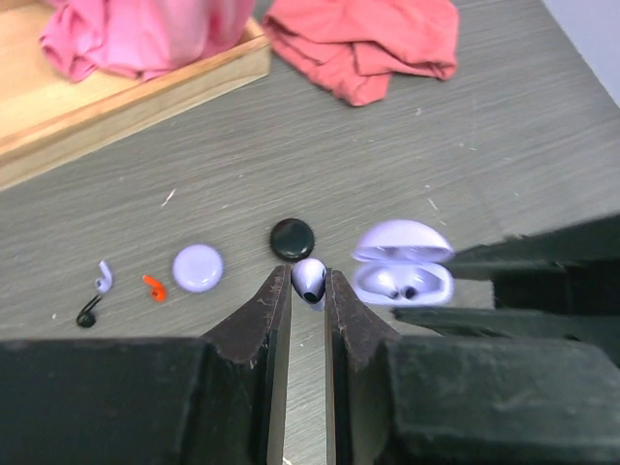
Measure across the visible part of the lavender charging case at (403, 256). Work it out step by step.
Real size: about 4.1 cm
Edge pixels: (403, 220), (403, 306)
Size in the image = 306 - 220 = 86 px
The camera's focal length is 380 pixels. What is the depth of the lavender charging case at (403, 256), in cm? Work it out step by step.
Distance = focal length * real size / size in the image = 380 * 4.1 / 86 = 18.1 cm
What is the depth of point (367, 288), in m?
0.18
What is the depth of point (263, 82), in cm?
48.6
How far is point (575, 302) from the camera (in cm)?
19.5
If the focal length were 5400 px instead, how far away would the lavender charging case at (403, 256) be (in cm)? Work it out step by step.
Distance = focal length * real size / size in the image = 5400 * 4.1 / 86 = 257.4 cm
